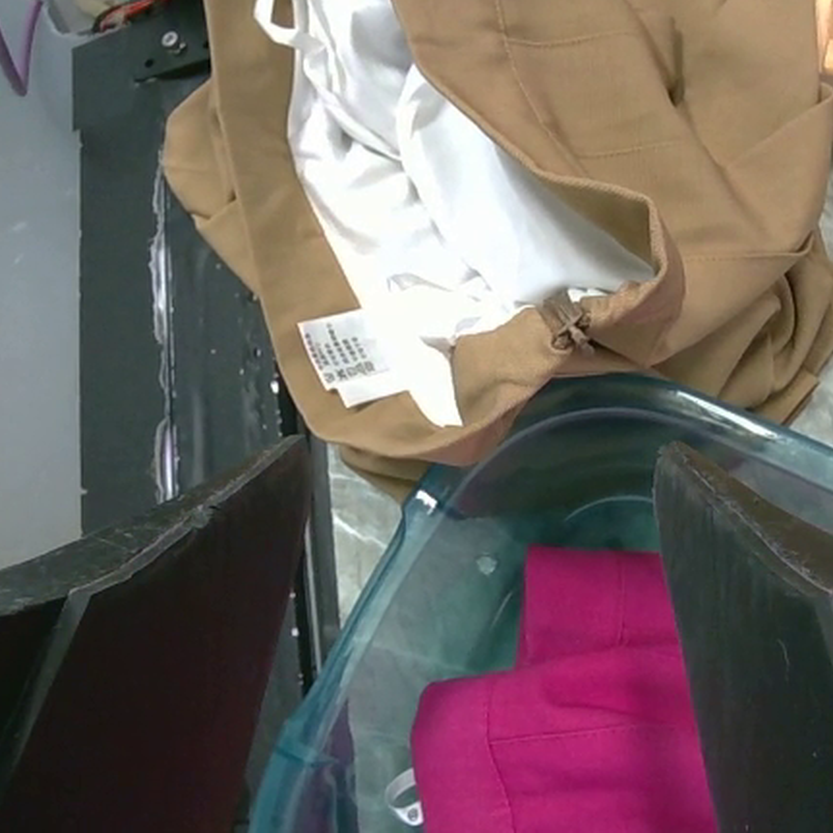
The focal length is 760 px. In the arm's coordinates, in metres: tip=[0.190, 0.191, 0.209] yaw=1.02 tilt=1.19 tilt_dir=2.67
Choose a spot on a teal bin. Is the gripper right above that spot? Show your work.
Teal bin: at (569, 480)
Spot straight below the gripper: (592, 537)
Gap right in the image: about -0.005 m
Gap up in the image: about 0.022 m
Image right, in the arm's axes = (cos(yaw), sin(yaw)) = (cos(1.02), sin(1.02)) = (0.523, 0.852)
Image up, in the arm's axes = (-sin(yaw), cos(yaw)) = (-0.852, 0.523)
Move = gap right * image right + gap up * image up = -0.005 * (0.523, 0.852) + 0.022 * (-0.852, 0.523) = (-0.021, 0.007) m
Goal = tip + move = (0.190, 0.191) + (-0.021, 0.007) = (0.169, 0.198) m
Distance to move = sqrt((-0.021)^2 + 0.007^2) = 0.022 m
Lined up (within 0.02 m)? 0.022 >= 0.02, so no
